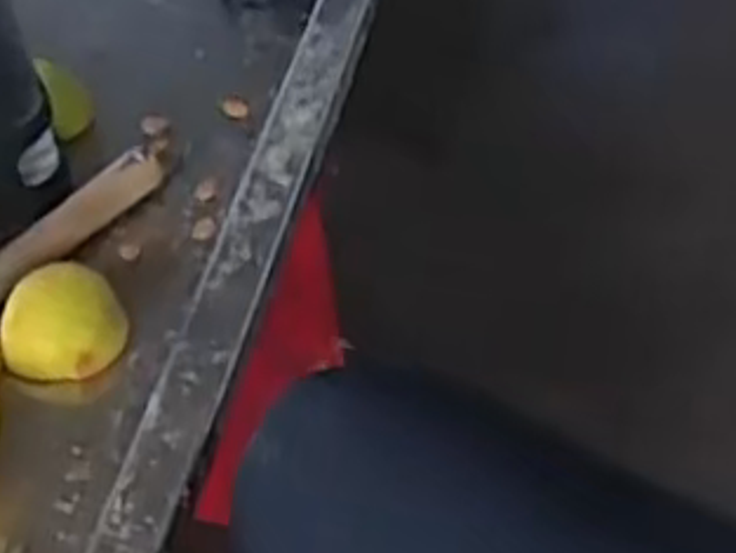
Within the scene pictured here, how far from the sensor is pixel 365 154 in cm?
142.0

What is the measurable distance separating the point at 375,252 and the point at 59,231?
0.715m

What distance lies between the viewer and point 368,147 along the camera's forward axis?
142.5cm

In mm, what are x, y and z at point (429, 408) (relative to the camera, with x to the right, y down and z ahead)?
(22, 48, 512)

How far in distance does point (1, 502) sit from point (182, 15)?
396 millimetres

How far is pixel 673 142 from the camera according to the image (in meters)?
1.634

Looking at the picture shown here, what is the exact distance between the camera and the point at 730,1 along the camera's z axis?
62.18 inches

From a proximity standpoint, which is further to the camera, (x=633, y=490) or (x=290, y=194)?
(x=290, y=194)

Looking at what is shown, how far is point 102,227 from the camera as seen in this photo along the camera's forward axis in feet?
2.335

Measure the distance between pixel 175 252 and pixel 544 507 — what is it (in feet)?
0.900

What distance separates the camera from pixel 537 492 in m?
0.496

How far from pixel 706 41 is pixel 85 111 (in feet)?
3.261

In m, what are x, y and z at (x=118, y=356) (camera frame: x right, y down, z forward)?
(-0.114, 0.037, 0.636)

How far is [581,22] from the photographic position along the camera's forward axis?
5.228 feet

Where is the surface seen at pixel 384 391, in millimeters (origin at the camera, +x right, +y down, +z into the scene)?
(6, 42, 512)

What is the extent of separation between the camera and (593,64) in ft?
5.249

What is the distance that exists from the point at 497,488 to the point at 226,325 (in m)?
0.138

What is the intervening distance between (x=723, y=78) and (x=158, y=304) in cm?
109.4

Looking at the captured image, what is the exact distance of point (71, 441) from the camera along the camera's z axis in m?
0.601
